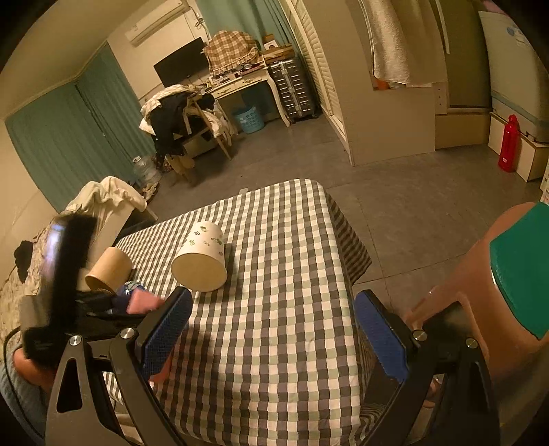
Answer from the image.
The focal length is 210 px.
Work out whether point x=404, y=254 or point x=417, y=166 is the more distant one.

point x=417, y=166

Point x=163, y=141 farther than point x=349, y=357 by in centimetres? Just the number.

126.6

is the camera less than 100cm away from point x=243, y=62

No.

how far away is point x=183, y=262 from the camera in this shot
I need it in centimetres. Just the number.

23.6

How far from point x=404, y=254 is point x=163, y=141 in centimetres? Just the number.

176.9

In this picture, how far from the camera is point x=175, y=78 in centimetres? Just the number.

195.2

